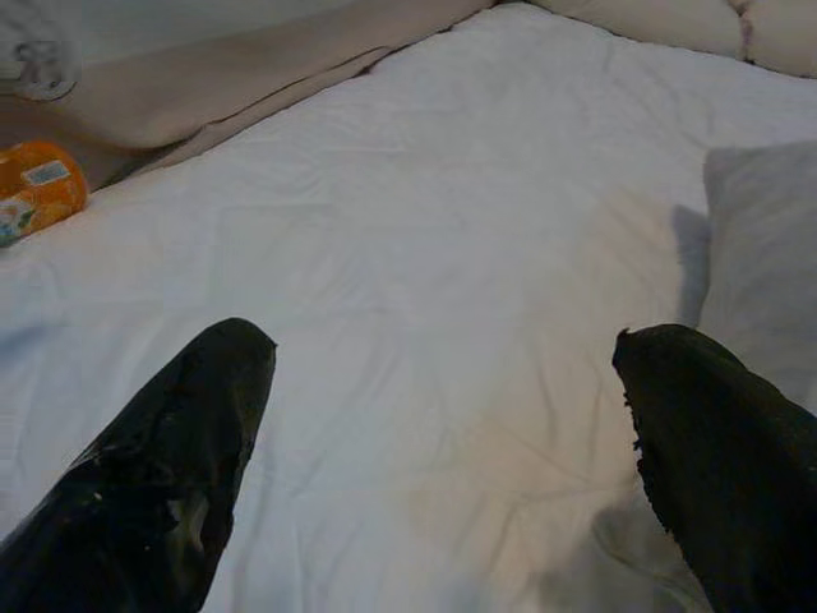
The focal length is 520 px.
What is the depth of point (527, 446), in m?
0.29
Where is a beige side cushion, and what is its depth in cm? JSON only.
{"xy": [254, 78], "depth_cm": 52.2}
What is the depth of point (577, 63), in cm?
75.7
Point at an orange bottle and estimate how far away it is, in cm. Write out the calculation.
Pixel: (40, 188)
Opposite edges: (44, 141), (44, 229)
Size in the image = 229 - 141 = 88 px
Real size ≈ 6.4 cm
Depth = focal length * real size / size in the image = 520 * 6.4 / 88 = 37.8 cm
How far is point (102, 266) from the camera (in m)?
0.35
